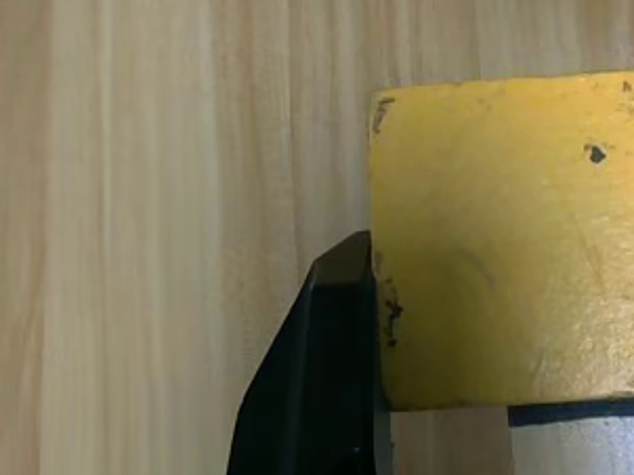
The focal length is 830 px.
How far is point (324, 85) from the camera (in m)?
0.249
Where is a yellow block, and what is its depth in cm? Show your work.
Location: (525, 221)
Edges: (520, 81), (540, 402)
Apparent size = sqrt((540 - 520)**2 + (402 - 81)**2) = 322 px
True size ~ 4.0 cm
Distance = focal length * true size / apparent size = 830 * 4.0 / 322 = 10.3 cm
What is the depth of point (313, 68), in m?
0.250
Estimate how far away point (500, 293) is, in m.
0.100
